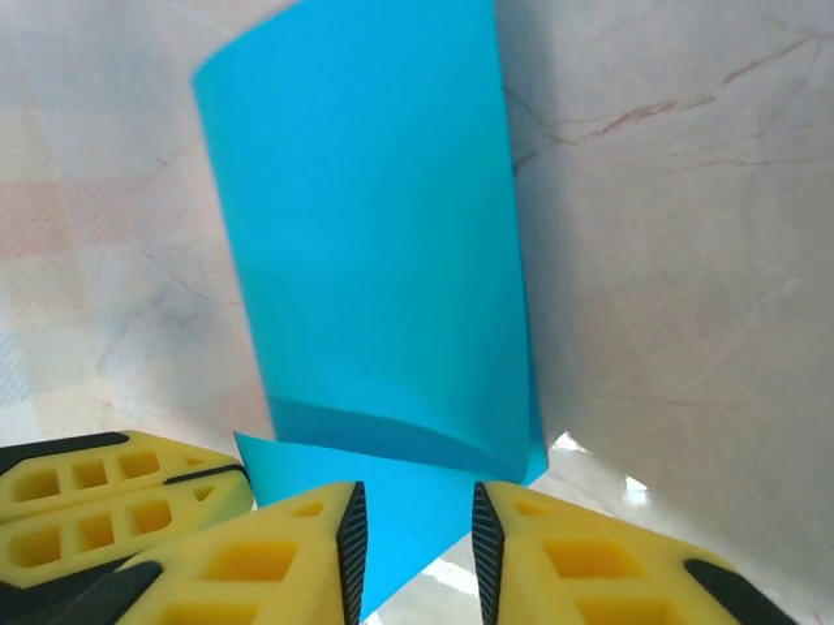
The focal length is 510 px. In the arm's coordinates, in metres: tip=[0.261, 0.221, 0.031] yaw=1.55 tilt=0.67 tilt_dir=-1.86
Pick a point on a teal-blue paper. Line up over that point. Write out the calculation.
Teal-blue paper: at (355, 117)
Spot straight below the gripper: (490, 447)
Gap right in the image ≈ -0.034 m
Gap up in the image ≈ 0.069 m
Image right, in the arm's axes = (cos(yaw), sin(yaw)) = (cos(1.55), sin(1.55)) = (0.021, 1.000)
Image up, in the arm's axes = (-sin(yaw), cos(yaw)) = (-1.000, 0.021)
Move = gap right × image right + gap up × image up = -0.034 × (0.021, 1.000) + 0.069 × (-1.000, 0.021) = (-0.070, -0.033) m
Goal = tip + move = (0.261, 0.221) + (-0.070, -0.033) = (0.191, 0.188) m
Distance to move = √((-0.070)² + (-0.033)²) = 0.077 m
Lined up already (within 0.02 m)? 0.077 ≥ 0.02, so no
